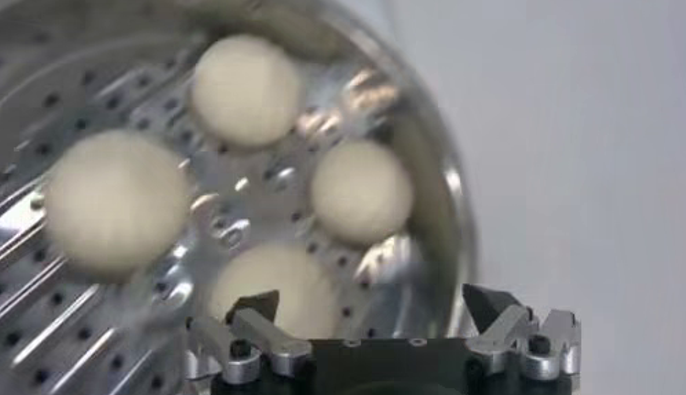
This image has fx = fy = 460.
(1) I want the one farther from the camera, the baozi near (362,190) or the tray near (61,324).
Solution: The baozi lies farther out.
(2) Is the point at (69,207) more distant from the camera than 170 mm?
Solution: yes
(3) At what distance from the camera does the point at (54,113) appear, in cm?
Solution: 28 cm or so.
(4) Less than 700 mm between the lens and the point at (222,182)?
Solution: yes
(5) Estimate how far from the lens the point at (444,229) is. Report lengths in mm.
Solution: 302 mm, roughly.
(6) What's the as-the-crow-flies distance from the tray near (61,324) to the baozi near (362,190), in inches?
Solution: ~7 in
